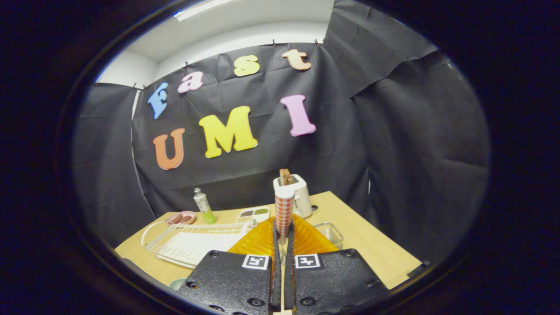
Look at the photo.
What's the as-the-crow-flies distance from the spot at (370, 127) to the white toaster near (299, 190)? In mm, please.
Around 657 millimeters.

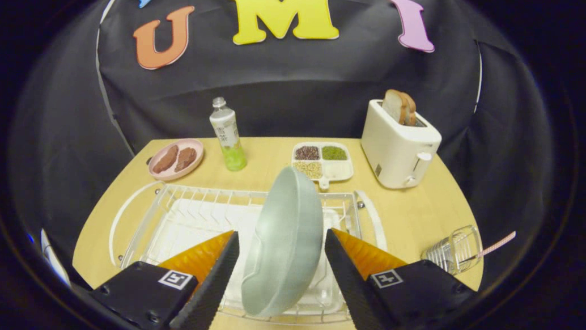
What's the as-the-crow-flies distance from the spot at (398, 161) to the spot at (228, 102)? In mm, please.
Around 595 millimeters.

